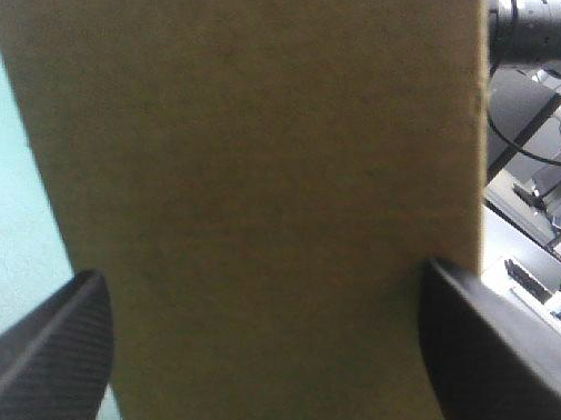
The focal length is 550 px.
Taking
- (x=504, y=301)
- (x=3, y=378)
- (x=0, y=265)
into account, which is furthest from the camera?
(x=0, y=265)

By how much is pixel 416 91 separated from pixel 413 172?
0.056 ft

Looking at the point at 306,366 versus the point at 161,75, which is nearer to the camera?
the point at 161,75

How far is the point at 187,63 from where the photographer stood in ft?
0.355

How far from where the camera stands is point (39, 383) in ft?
0.284

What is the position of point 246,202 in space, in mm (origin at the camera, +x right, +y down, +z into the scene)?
(-8, -2, 120)

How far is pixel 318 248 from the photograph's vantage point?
12.3 cm

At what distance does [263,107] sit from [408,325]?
0.060 meters

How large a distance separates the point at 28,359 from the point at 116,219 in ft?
0.145

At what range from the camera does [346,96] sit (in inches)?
4.33

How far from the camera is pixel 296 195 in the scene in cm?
11.9

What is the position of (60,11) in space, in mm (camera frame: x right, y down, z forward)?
(-43, -39, 105)

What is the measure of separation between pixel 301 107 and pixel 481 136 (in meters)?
0.037

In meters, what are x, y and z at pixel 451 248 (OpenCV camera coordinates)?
(0.037, 0.008, 0.121)

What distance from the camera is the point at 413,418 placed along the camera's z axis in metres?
0.140

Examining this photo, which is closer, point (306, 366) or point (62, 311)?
point (62, 311)

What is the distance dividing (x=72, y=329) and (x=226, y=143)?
4.6cm

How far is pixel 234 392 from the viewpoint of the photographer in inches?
5.53

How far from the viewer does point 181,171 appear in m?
0.117

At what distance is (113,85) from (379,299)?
7.5 cm

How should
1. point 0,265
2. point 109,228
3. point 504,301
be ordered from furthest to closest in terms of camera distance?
1. point 0,265
2. point 109,228
3. point 504,301

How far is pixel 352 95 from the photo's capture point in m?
0.110

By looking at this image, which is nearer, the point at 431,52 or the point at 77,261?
the point at 431,52
